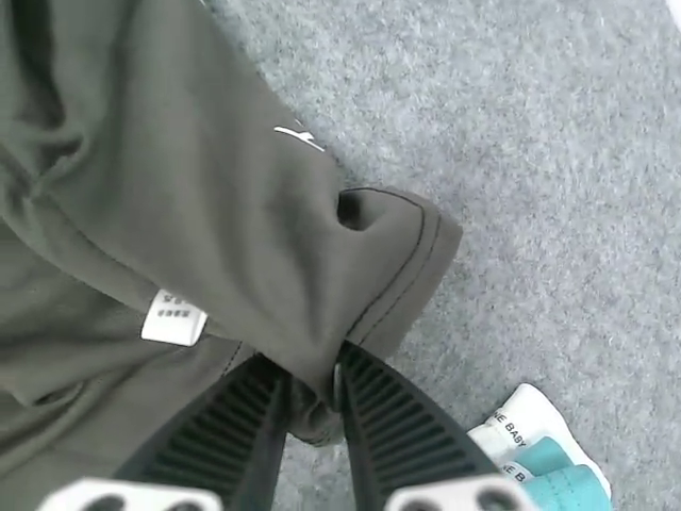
1. Quick one: depth of the surface at <83, 429> (m)?
0.153
2. Quick one: depth of the surface at <493, 398> (m)?
0.229
3. Quick one: depth of the surface at <65, 85> (m)?
0.144
4. Quick one: depth of the surface at <66, 203> (m)?
0.143
5. Quick one: depth of the surface at <50, 182> (m)?
0.142
6. Quick one: depth of the surface at <289, 28> (m)?
0.186
